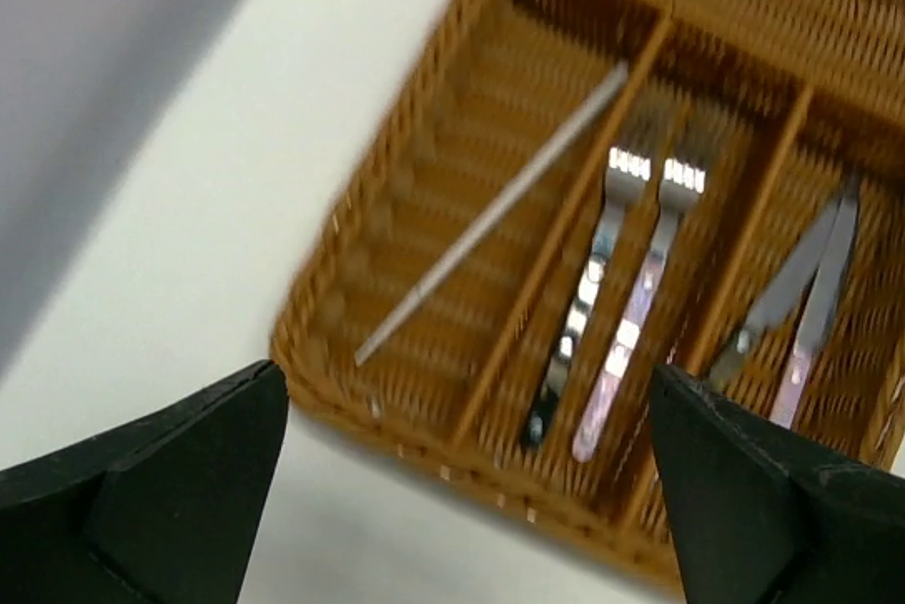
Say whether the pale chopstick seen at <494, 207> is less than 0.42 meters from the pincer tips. yep
